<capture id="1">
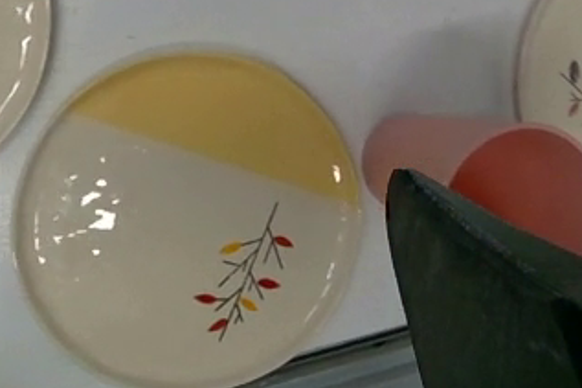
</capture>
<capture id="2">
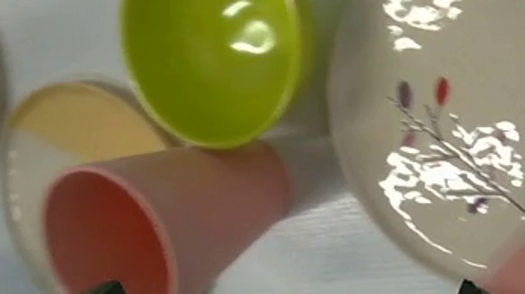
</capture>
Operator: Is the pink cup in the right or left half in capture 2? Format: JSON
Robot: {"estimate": "left"}
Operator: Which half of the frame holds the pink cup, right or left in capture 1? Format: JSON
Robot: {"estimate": "right"}
